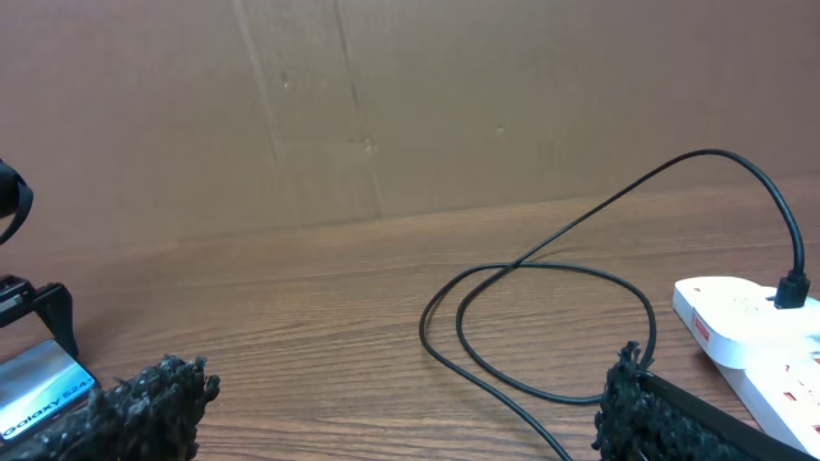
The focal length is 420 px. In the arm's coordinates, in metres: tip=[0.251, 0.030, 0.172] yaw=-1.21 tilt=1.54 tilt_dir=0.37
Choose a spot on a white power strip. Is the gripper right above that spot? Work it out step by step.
White power strip: at (759, 338)
Where the gripper would land: below the picture
Gap right in the picture ≈ 0.195 m
Gap up in the picture ≈ 0.128 m
Picture right, in the arm's axes = (cos(yaw), sin(yaw)) = (cos(-1.21), sin(-1.21)) = (0.353, -0.936)
Picture up, in the arm's axes = (-sin(yaw), cos(yaw)) = (0.936, 0.353)
Move = gap right * picture right + gap up * picture up = 0.195 * (0.353, -0.936) + 0.128 * (0.936, 0.353) = (0.189, -0.137) m
Target = tip + move = (0.251, 0.030) + (0.189, -0.137) = (0.440, -0.107) m
Distance to move = sqrt(0.189^2 + (-0.137)^2) = 0.233 m
Lined up (within 0.02 m)? 0.233 >= 0.02, so no
